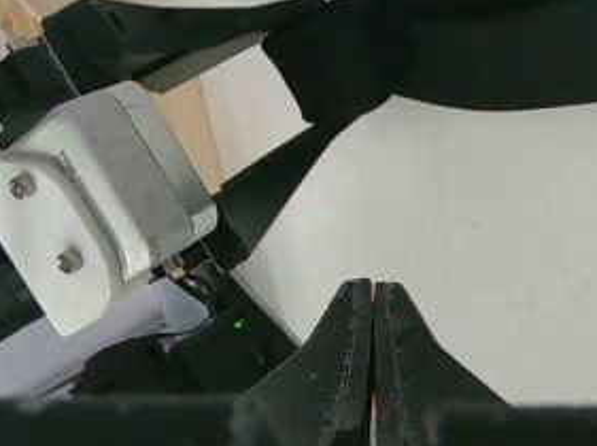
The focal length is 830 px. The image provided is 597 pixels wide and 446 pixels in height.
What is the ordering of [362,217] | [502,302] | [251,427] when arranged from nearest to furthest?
[251,427]
[502,302]
[362,217]

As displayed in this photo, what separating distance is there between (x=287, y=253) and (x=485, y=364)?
0.629 ft

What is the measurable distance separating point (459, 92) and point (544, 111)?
30 mm

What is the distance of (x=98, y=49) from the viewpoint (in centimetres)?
24.4

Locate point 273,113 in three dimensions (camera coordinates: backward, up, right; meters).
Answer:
(-0.450, 0.059, -0.015)

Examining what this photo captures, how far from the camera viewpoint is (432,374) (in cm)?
9.6

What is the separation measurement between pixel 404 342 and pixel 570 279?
0.215 metres

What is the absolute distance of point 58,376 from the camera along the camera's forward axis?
978mm

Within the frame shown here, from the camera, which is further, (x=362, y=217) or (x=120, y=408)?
(x=362, y=217)

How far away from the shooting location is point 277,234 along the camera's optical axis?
55.5 centimetres

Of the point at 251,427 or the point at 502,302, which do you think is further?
the point at 502,302

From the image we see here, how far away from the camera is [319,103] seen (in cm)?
30.0

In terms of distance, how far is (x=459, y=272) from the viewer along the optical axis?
37.5 centimetres

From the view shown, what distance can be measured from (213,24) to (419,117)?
0.099 metres

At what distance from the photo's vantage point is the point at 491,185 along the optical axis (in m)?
0.317

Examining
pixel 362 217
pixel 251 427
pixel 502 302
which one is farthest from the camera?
pixel 362 217

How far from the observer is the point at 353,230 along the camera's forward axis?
1.470ft

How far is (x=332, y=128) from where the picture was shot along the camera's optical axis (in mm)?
306

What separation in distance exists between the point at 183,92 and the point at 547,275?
282 millimetres

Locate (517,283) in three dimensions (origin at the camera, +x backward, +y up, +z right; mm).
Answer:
(-337, -26, 90)

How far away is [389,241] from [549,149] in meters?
0.151

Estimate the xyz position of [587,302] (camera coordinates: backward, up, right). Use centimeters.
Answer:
(-30.2, -3.1, 10.8)
